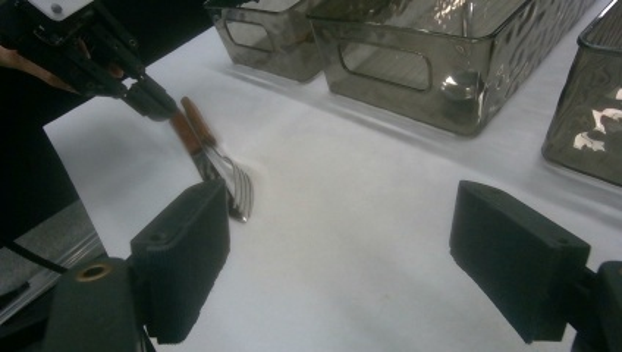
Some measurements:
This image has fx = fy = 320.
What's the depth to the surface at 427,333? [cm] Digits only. 15.4
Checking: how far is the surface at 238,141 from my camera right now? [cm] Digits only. 30.4
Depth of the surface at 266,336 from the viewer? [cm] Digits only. 17.4
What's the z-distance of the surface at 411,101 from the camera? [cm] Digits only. 24.2
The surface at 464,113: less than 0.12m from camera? No
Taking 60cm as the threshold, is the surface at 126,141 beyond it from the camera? No
